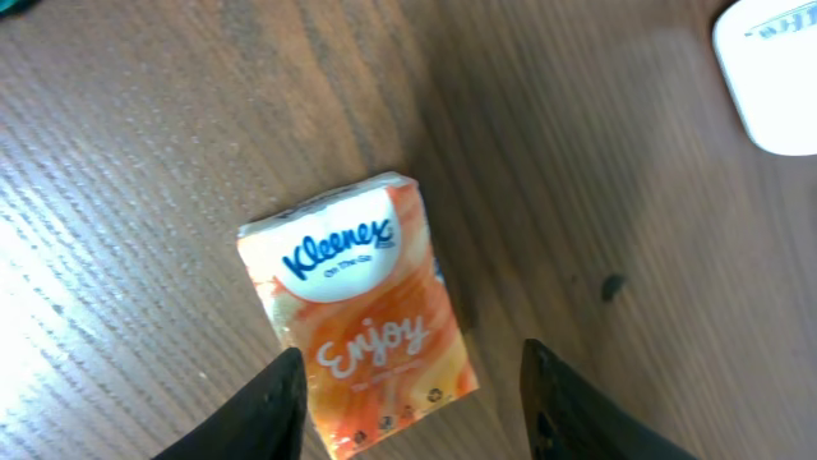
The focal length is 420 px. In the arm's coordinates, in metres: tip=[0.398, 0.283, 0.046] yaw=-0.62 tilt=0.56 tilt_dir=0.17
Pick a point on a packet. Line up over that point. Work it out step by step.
Packet: at (338, 256)
Spot straight below the gripper: (370, 349)
Offset right in the image ≈ -0.009 m
Offset up in the image ≈ 0.027 m
Image right, in the arm's axes = (cos(yaw), sin(yaw)) = (cos(-0.62), sin(-0.62)) = (0.814, -0.581)
Image up, in the arm's axes = (-sin(yaw), cos(yaw)) = (0.581, 0.814)
Move = offset right * image right + offset up * image up = -0.009 * (0.814, -0.581) + 0.027 * (0.581, 0.814) = (0.008, 0.027) m
Target = tip + move = (0.398, 0.283) + (0.008, 0.027) = (0.406, 0.310) m
Distance to move = sqrt(0.008^2 + 0.027^2) = 0.028 m
Lined up before the move (within 0.02 m)? 0.028 >= 0.02, so no
